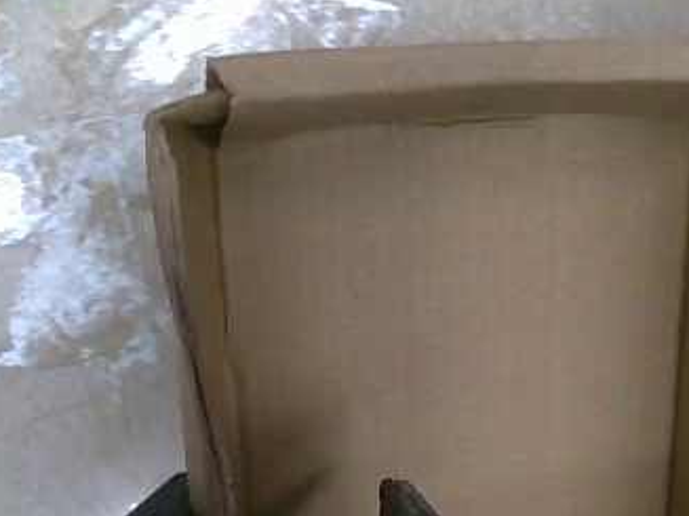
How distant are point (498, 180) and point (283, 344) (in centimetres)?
5.3

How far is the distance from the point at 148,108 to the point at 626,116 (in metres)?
0.092

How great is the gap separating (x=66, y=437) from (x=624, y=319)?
118mm

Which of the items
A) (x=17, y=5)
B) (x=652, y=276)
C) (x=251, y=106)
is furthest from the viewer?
(x=652, y=276)

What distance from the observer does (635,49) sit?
0.109 m

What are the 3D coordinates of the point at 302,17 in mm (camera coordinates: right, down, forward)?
(-8, -44, 158)

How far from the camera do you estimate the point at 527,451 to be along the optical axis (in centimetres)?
17.3

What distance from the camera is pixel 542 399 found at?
0.172m

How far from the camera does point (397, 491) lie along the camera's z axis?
0.129m

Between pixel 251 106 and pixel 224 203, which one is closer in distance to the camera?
pixel 251 106

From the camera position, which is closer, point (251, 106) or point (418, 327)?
point (251, 106)

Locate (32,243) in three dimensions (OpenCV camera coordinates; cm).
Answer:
(-5.9, -0.3, 15.7)

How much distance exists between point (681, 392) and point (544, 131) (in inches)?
2.53

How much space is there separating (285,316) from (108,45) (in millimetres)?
59

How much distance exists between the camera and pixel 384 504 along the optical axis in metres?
0.129

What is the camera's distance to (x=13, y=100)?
15.3 centimetres

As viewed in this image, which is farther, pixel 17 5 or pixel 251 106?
pixel 17 5

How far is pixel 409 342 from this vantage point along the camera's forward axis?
16.5 cm

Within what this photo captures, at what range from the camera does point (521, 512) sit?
17.5 centimetres

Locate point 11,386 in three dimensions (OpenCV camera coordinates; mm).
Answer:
(-66, 26, 160)

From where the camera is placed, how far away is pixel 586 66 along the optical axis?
10.8cm

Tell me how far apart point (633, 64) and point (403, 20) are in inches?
2.43

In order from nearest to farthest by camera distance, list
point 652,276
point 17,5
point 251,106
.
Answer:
point 251,106 < point 17,5 < point 652,276
